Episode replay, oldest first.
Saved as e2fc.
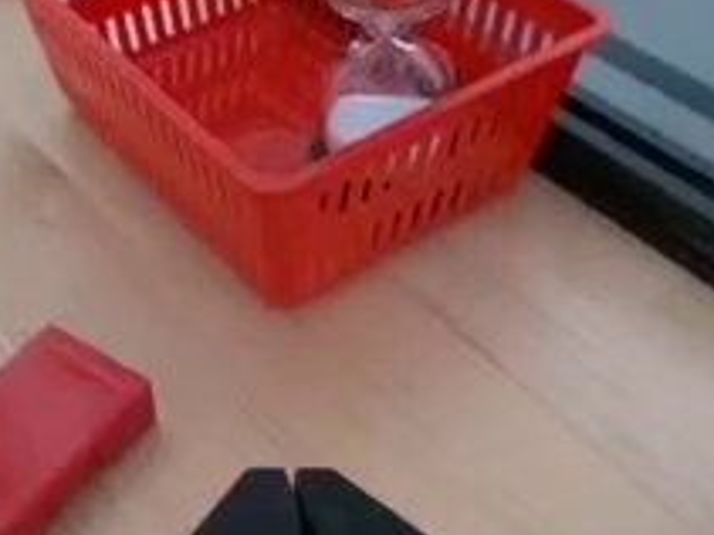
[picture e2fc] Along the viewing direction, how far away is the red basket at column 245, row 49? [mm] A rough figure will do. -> 385 millimetres
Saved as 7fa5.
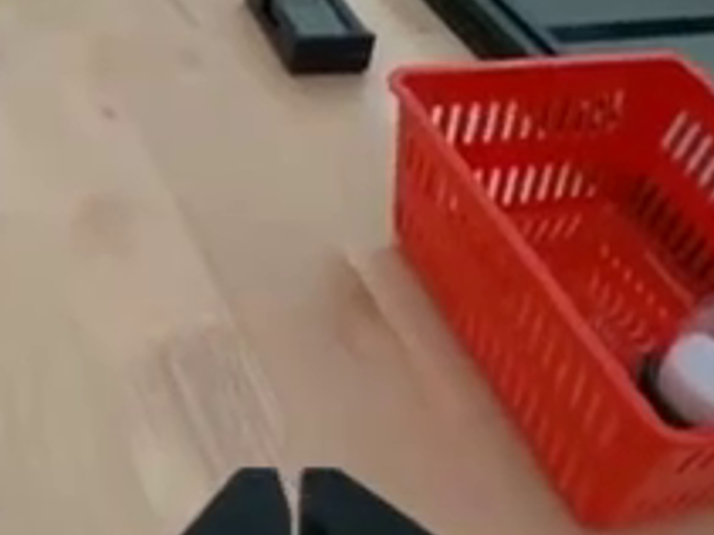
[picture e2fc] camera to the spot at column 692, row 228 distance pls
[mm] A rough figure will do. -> 307 millimetres
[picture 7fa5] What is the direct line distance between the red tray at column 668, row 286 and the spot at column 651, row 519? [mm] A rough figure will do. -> 104 millimetres
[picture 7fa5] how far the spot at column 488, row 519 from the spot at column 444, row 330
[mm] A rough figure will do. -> 71 millimetres
